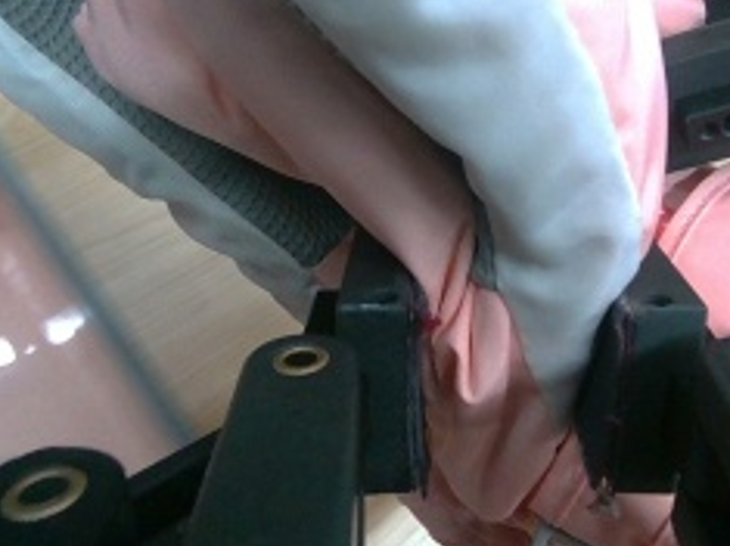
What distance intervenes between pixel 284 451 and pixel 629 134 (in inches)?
2.05

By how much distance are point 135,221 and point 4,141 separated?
0.198 feet

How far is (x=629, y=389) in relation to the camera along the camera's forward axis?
76 mm

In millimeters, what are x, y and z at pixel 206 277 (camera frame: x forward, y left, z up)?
(269, 61, -1)

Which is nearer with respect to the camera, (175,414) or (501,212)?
(501,212)

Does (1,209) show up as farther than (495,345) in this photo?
Yes

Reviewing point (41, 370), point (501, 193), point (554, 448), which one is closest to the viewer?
point (501, 193)

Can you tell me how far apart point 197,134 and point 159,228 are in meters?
0.19

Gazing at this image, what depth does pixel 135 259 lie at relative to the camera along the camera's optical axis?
0.877 feet

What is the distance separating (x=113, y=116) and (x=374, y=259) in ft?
0.13

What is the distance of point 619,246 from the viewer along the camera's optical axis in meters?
0.07

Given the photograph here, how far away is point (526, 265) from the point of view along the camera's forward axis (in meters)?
0.08

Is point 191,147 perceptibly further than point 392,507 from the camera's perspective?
No

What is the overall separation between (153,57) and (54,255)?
20.1cm

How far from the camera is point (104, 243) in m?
0.27

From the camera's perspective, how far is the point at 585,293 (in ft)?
0.25

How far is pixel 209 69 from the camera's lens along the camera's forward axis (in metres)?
0.08

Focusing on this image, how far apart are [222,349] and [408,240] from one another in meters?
0.19

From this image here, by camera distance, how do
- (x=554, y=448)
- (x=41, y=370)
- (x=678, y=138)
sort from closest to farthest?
(x=554, y=448) → (x=678, y=138) → (x=41, y=370)

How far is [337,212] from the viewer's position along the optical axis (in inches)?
4.02

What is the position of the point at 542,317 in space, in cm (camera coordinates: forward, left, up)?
(7.9, -2.1, -0.5)

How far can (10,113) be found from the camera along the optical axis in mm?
279

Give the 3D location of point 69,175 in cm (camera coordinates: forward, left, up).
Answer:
(27.4, 11.5, 3.9)
